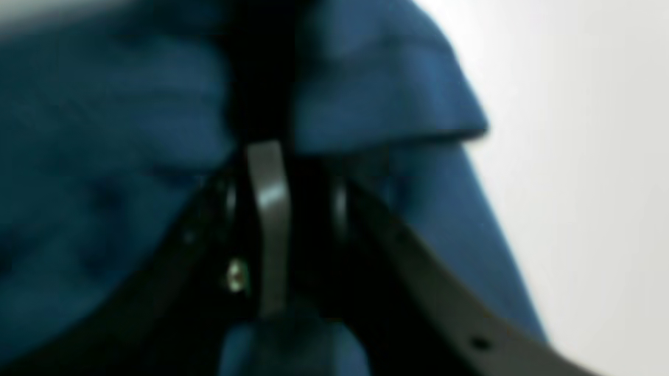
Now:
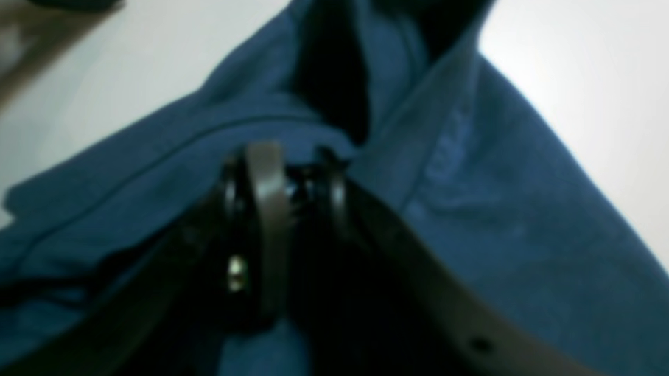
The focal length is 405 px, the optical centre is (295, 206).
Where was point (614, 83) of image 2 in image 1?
[542, 85]
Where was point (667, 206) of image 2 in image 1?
[552, 210]
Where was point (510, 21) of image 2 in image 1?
out of view
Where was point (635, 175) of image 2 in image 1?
[536, 179]
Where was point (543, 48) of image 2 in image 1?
[490, 34]
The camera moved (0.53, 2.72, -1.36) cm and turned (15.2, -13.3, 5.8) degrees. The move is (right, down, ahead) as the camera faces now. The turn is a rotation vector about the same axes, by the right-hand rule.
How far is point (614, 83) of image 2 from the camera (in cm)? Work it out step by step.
Same point in image 1: (542, 85)
Lens distortion: small
Without the rotation = (542, 85) rotated by (-15.2, 13.3, -5.8) degrees = (664, 152)
Parallax in y = 152 - 83 = 69 px
Pixels from centre = 152 - 206 = -54 px
Depth = (focal length × move down - pixels from centre × move ahead) / parallax = (405 × 2.72 - (-54) × (-1.36)) / 69 = (1101.6 - 73.44) / 69 = 1028.16 / 69 = 14.9 cm
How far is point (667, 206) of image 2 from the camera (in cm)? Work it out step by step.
Same point in image 1: (552, 210)
Lens distortion: small
Without the rotation = (552, 210) rotated by (-15.2, 13.3, -5.8) degrees = (728, 295)
Parallax in y = 295 - 206 = 89 px
Pixels from centre = 295 - 206 = 89 px
Depth = (focal length × move down - pixels from centre × move ahead) / parallax = (405 × 2.72 - 89 × (-1.36)) / 89 = (1101.6 - (-121.04)) / 89 = 1222.64 / 89 = 13.7 cm
